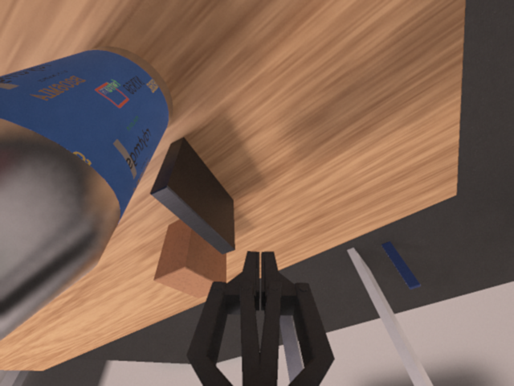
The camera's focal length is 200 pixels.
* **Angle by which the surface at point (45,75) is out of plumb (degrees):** 0
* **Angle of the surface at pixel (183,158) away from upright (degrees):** 0
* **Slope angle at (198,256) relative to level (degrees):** 90
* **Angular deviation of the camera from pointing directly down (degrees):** 43
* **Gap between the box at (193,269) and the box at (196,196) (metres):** 0.03
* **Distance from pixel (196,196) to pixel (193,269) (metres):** 0.08
